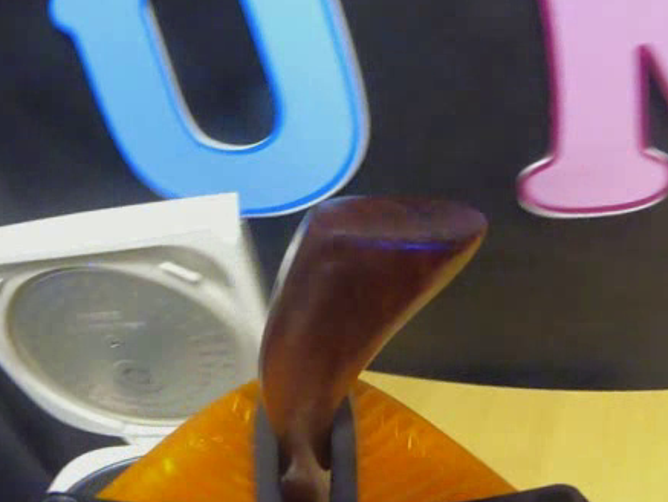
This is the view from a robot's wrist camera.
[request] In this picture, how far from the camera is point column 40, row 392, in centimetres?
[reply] Approximately 33.0 centimetres.
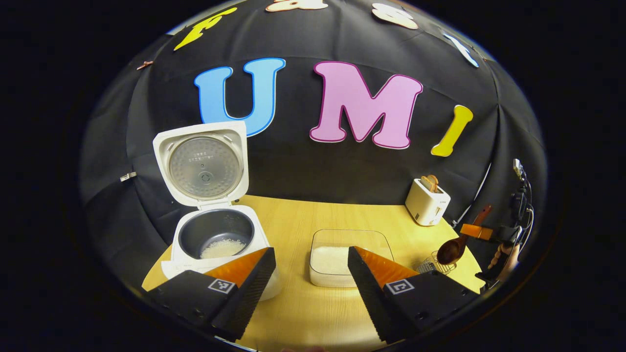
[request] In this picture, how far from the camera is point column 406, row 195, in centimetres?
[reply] Approximately 65.8 centimetres.
